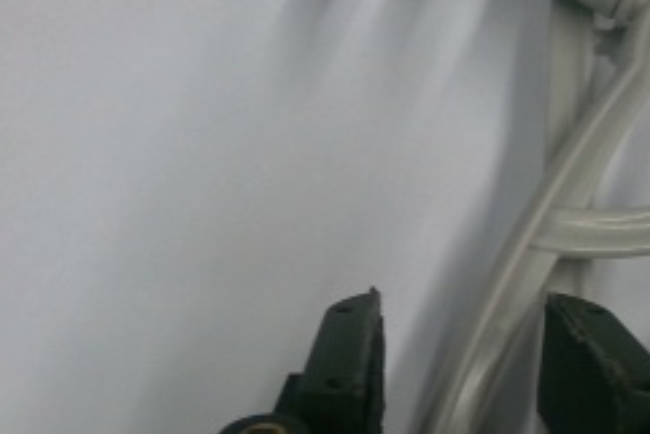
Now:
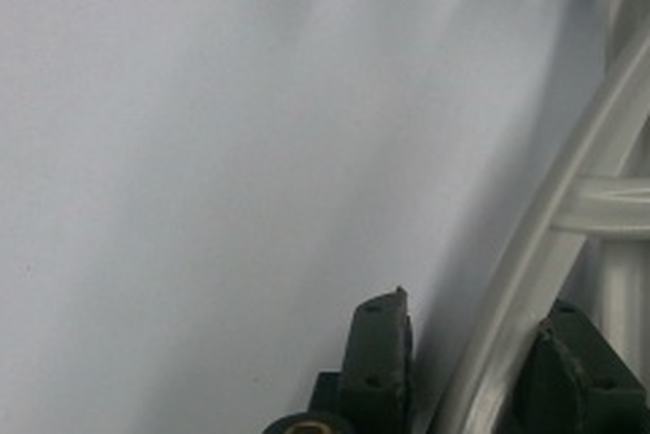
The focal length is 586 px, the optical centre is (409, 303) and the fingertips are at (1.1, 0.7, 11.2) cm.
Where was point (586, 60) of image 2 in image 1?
[534, 134]
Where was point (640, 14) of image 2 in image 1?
[602, 81]
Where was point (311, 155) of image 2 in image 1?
[308, 196]
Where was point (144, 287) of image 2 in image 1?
[143, 304]
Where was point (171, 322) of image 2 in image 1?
[166, 337]
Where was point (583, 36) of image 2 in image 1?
[532, 114]
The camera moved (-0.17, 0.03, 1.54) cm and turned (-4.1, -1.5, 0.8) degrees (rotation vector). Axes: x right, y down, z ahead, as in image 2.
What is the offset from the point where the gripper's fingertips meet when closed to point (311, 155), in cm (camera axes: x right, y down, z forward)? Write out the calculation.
Match in image 1: (308, 196)
Lens distortion: too large to triangulate
Estimated depth: about 13.6 cm
Right of the camera = (x - centre x) * depth / focal length = (311 - 409) * 13.6 / 586 = -2.3 cm
Down from the camera = (y - centre y) * depth / focal length = (155 - 303) * 13.6 / 586 = -3.4 cm
Offset = (right, down, depth) - fingertips = (-2.3, -3.4, 13.6) - (1.1, 0.7, 11.2) = (-3.4, -4.1, 2.4) cm
Between the fingers? no
